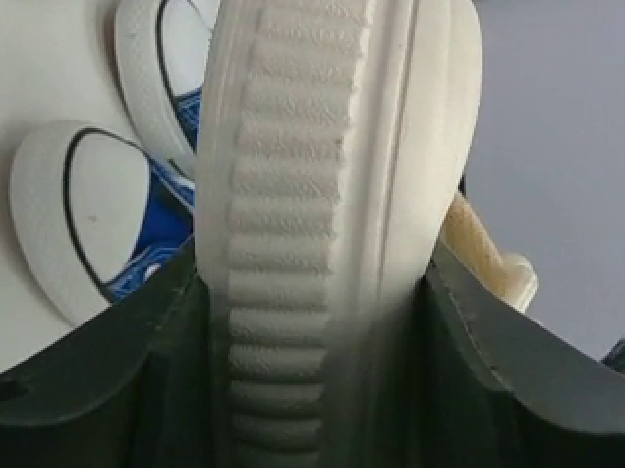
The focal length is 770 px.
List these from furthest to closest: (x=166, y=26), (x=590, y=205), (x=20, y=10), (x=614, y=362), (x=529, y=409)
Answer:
(x=590, y=205), (x=166, y=26), (x=20, y=10), (x=614, y=362), (x=529, y=409)

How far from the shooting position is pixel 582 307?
33.47 inches

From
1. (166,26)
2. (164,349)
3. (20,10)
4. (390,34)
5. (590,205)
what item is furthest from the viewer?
(590,205)

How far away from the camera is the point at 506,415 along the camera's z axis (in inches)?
2.66

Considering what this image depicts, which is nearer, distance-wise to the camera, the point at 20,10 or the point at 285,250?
the point at 285,250

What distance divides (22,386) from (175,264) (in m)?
0.048

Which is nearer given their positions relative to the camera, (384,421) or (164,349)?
(164,349)

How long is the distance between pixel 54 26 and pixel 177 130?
88 mm

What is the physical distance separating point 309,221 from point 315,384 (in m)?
0.024

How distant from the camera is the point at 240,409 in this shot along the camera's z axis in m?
0.116

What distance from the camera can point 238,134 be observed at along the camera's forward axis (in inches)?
4.29

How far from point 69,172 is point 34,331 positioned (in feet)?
0.242

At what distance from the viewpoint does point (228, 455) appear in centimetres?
12.0

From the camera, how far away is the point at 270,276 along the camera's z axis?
0.364ft

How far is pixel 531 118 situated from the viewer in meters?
0.906

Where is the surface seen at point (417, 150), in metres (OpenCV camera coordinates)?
(0.015, -0.012, 0.111)

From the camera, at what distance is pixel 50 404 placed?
0.070m

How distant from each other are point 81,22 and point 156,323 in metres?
0.345

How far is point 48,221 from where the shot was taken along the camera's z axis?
31.9 centimetres

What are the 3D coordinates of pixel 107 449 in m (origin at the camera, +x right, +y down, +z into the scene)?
(-0.017, 0.017, 0.065)

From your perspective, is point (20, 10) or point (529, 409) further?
point (20, 10)

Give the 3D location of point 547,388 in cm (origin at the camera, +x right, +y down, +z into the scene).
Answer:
(2.3, 1.5, 7.6)

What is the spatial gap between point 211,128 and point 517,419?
0.065 m
